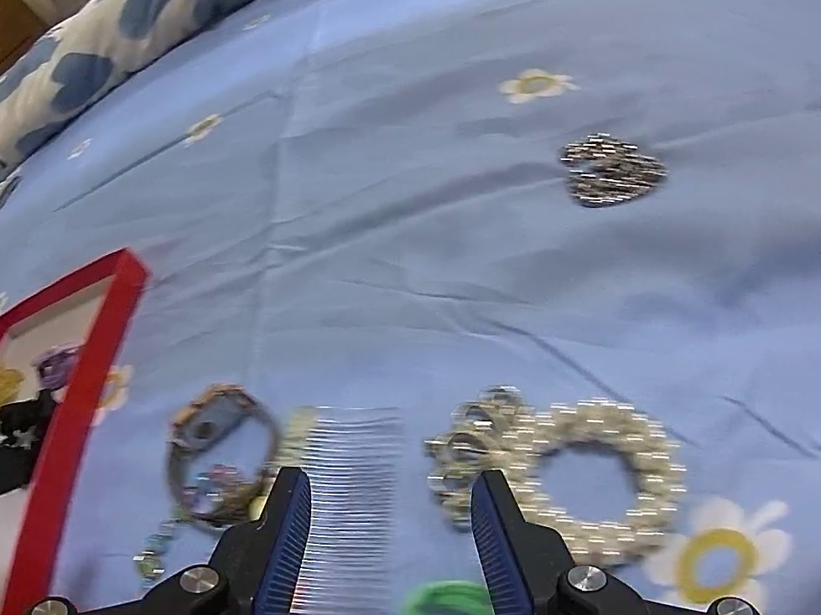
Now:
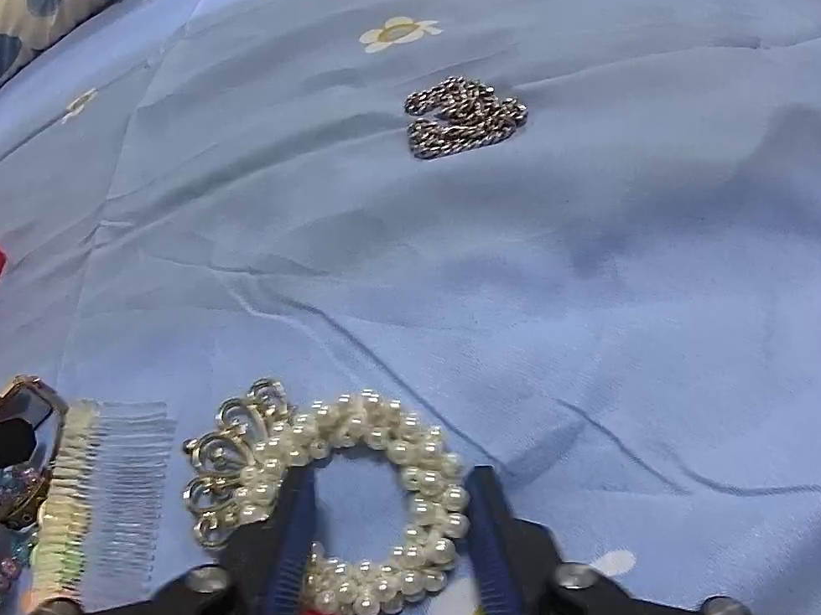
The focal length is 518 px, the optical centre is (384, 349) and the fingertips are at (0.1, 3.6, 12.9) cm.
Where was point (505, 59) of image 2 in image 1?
[641, 119]
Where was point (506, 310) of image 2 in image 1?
[679, 334]
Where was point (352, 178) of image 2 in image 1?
[532, 220]
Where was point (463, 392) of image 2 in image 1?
[658, 395]
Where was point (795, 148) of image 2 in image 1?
out of view
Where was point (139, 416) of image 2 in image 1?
[364, 420]
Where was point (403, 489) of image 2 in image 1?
[632, 469]
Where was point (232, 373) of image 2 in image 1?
[454, 383]
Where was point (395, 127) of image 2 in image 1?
[556, 177]
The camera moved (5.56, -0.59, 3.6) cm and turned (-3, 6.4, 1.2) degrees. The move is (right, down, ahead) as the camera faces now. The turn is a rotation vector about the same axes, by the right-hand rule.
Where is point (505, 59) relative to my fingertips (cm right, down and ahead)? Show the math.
Match in image 1: (641, 119)
Lens distortion: too large to triangulate
Estimated depth ~ 21.9 cm
Right of the camera ~ 5.9 cm
Down from the camera ~ -14.1 cm
Offset = (right, down, depth) - fingertips = (5.9, -14.1, 21.9) - (0.1, 3.6, 12.9) = (5.8, -17.7, 9.0) cm
Between the fingers? no
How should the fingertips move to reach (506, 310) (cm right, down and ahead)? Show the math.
Match in image 1: (679, 334)
Lens distortion: too large to triangulate
Estimated depth ~ 14.6 cm
Right of the camera = (x - centre x) * depth / focal length = (506 - 384) * 14.6 / 518 = 3.4 cm
Down from the camera = (y - centre y) * depth / focal length = (310 - 349) * 14.6 / 518 = -1.1 cm
Offset = (right, down, depth) - fingertips = (3.4, -1.1, 14.6) - (0.1, 3.6, 12.9) = (3.3, -4.7, 1.7) cm
Between the fingers? no
